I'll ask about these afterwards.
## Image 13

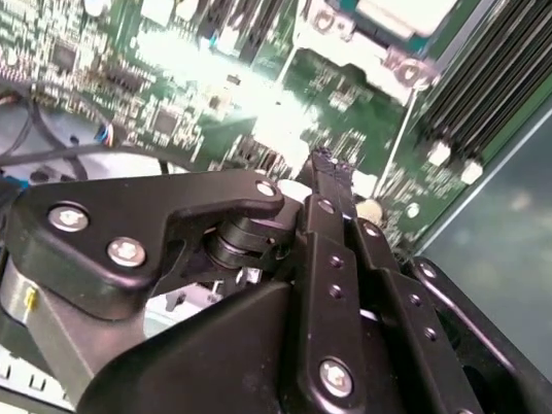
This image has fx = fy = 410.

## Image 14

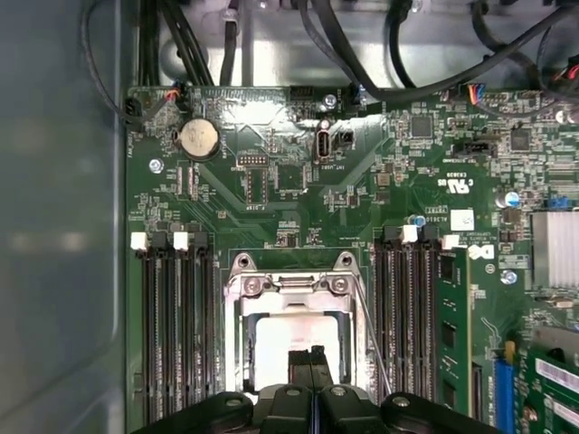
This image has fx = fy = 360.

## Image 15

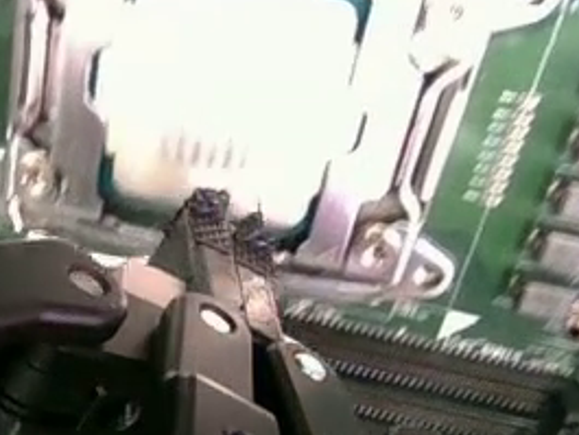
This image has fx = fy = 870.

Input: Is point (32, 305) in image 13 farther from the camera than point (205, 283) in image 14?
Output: no
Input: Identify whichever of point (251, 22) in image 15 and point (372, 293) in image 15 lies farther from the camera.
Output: point (372, 293) in image 15
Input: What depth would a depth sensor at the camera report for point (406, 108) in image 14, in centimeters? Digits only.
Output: 20.1
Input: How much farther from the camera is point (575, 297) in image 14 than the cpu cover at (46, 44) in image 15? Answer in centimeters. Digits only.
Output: 4.1
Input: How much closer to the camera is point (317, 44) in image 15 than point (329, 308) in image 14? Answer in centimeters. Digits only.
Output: 3.0
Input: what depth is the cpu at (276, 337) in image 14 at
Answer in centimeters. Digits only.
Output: 18.5
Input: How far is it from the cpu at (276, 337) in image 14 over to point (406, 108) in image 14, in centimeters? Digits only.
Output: 14.4
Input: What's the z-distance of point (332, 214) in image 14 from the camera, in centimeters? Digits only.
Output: 19.7
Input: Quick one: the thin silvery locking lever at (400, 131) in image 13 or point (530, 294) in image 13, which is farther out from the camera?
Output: point (530, 294) in image 13
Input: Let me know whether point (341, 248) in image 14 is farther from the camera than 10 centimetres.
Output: yes
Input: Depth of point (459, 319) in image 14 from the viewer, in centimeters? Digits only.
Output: 17.2
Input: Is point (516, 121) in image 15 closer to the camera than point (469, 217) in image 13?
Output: yes
